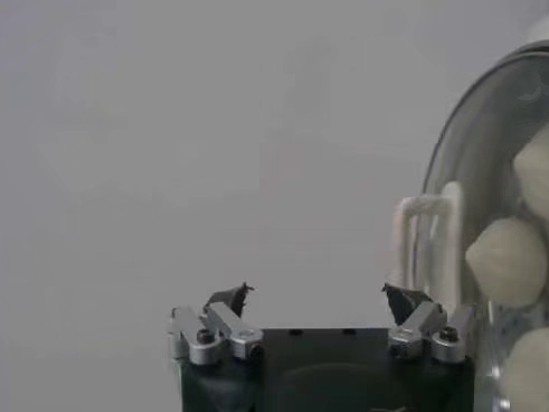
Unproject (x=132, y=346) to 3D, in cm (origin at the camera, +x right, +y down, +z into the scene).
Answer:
(-22.7, 22.5, 60.0)

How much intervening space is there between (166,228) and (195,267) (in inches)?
2.97

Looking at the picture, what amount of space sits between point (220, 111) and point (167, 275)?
0.891ft

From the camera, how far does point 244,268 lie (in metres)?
0.590

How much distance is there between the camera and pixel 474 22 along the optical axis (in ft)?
1.746

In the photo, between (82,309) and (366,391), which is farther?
(82,309)

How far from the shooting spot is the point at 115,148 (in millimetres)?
583

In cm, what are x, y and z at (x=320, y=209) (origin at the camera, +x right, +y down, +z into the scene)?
(7.3, 0.6, 58.0)

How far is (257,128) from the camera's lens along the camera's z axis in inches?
22.58

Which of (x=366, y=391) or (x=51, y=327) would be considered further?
(x=51, y=327)

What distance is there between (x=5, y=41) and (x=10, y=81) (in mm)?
54

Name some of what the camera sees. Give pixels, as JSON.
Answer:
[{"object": "handle", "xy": [453, 246]}, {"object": "lid", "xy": [495, 102]}]

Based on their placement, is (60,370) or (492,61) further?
(60,370)

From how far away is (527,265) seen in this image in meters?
0.305

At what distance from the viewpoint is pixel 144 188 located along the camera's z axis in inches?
23.08

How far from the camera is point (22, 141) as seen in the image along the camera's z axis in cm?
58.7

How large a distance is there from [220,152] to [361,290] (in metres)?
0.309

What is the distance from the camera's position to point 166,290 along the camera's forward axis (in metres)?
0.596
